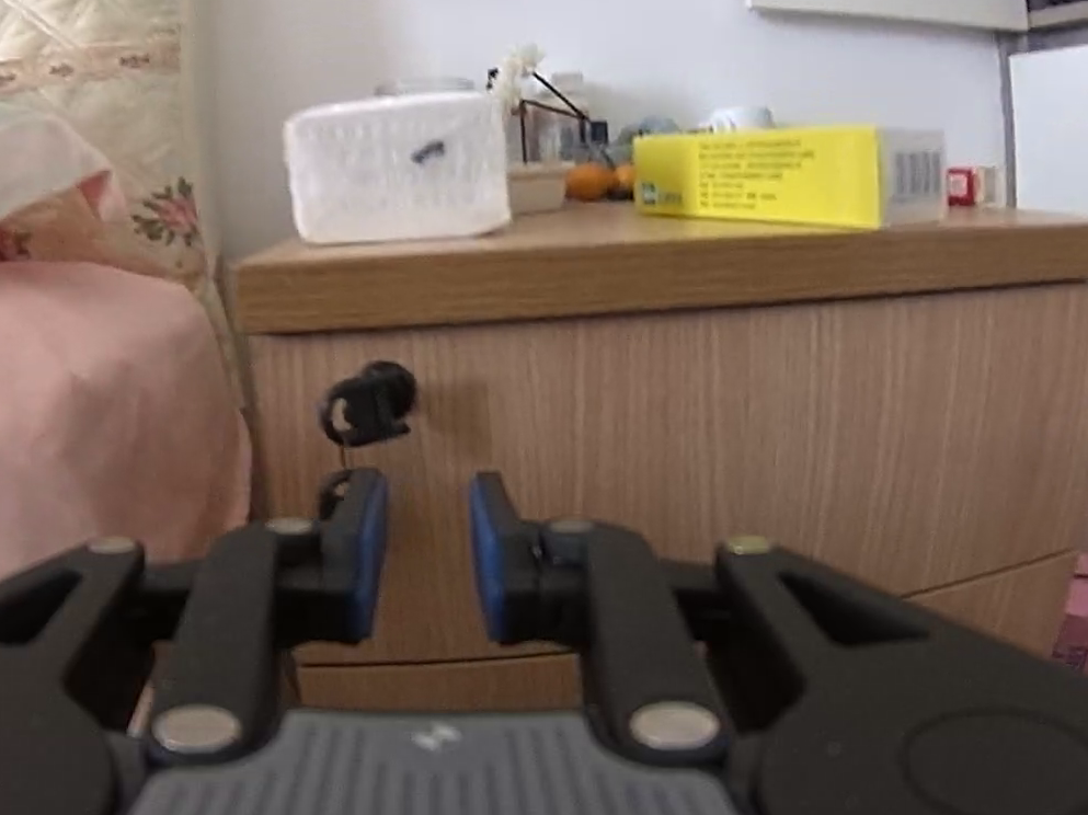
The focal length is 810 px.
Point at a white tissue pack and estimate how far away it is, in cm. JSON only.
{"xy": [391, 167], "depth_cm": 33.1}
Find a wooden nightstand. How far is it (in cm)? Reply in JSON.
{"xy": [890, 404], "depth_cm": 30.3}
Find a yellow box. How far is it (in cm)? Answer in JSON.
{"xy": [860, 176], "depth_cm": 28.6}
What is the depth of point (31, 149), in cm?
41.4
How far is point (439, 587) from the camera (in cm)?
31.3
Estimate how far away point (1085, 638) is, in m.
0.490
